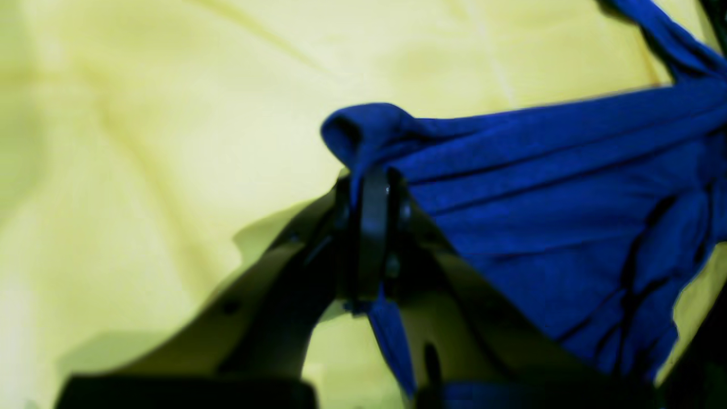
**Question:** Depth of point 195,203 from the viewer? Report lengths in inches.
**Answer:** 6.3

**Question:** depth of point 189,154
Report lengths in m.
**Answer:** 0.160

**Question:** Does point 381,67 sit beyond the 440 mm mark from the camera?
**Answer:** No.

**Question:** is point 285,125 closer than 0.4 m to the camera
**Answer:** Yes.

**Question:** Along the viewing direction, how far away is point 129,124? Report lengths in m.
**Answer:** 0.149

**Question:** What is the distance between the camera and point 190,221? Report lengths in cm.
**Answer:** 16.0

